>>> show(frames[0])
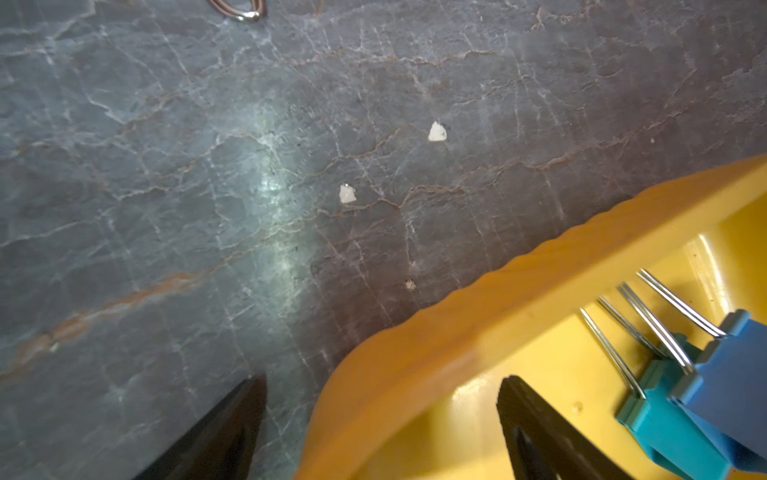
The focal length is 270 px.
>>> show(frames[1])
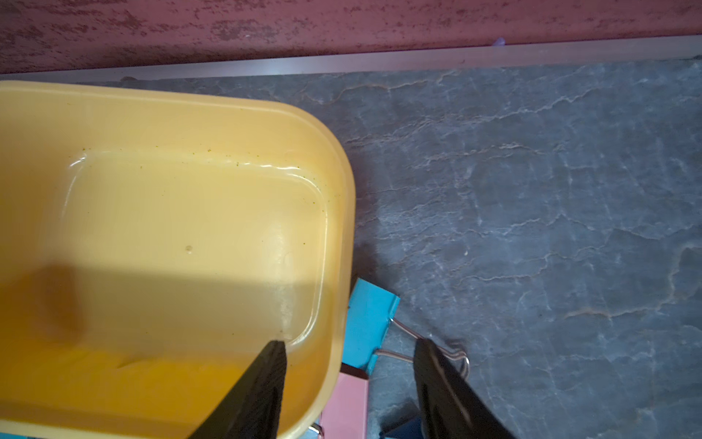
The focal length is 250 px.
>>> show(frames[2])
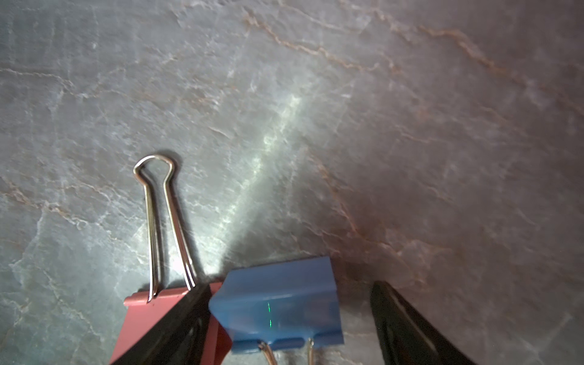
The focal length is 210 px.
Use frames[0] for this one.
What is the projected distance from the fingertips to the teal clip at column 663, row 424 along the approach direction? About 11 mm
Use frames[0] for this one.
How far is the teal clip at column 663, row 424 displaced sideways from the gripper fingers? Right: 129 mm
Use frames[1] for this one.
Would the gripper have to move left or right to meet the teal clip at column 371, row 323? Right
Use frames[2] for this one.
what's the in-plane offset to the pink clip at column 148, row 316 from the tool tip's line Left: 70 mm and down: 14 mm
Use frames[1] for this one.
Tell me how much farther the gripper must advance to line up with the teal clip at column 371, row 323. About 58 mm
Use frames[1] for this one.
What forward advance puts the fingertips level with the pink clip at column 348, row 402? About 31 mm
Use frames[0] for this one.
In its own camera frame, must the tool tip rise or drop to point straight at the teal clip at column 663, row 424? Down
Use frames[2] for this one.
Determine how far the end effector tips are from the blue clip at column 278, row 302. About 16 mm
